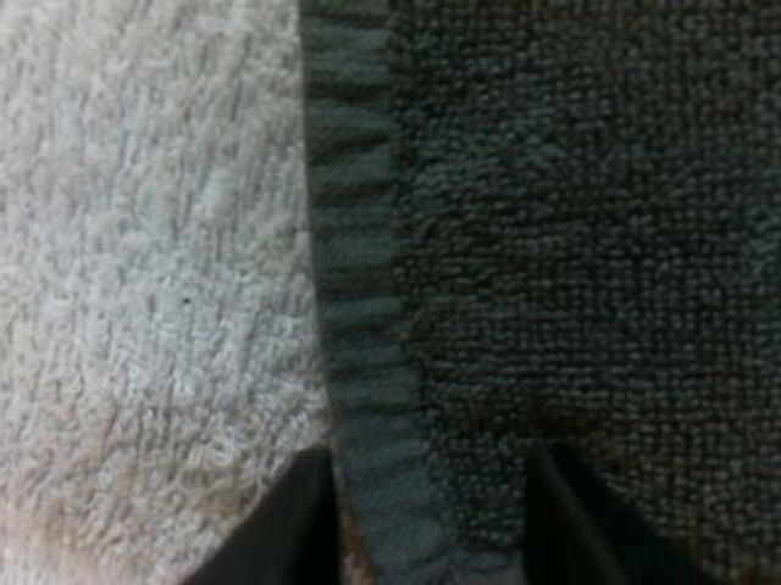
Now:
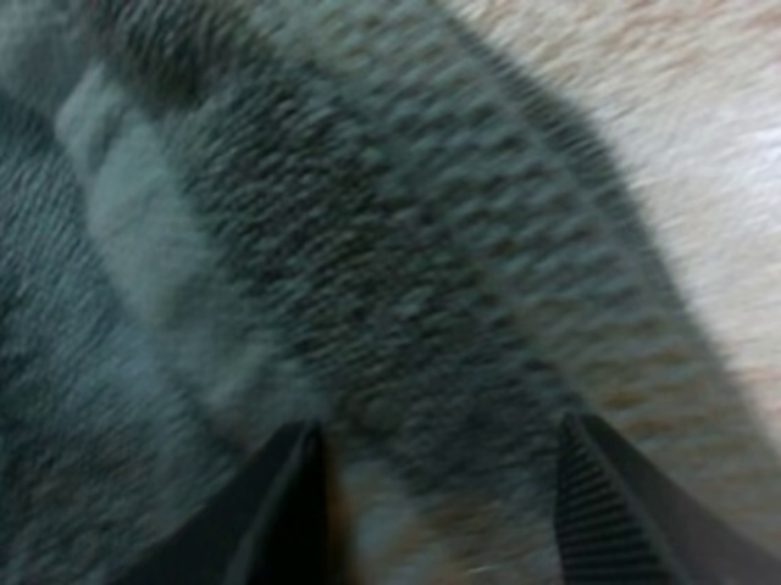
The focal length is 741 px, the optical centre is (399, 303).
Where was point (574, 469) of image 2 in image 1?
on the gripper
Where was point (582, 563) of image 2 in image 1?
on the gripper
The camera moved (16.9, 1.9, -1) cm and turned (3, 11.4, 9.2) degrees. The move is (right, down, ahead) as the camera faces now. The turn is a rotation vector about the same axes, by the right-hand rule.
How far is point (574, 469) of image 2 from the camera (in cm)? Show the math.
In image 1: it moves with the camera, so can't triangulate
Estimated depth ~ 10.5 cm
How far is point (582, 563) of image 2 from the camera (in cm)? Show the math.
In image 1: it moves with the camera, so can't triangulate
Estimated depth ~ 10.3 cm
